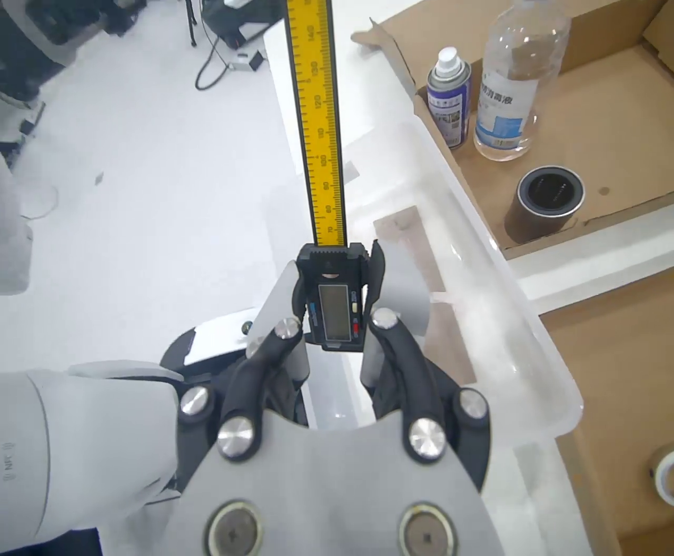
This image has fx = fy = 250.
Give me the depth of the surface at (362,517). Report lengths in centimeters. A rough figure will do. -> 5 cm
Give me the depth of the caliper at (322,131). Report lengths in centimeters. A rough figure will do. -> 10 cm
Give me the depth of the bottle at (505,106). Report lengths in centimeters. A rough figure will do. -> 22 cm
